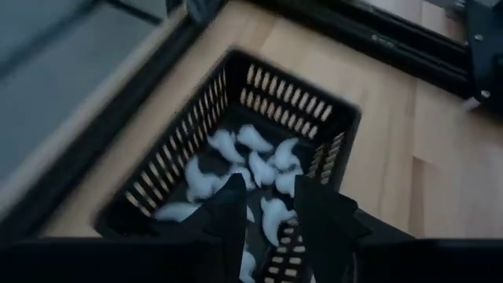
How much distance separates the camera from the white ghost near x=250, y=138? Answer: 8.5 inches
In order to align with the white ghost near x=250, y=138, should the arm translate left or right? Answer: left
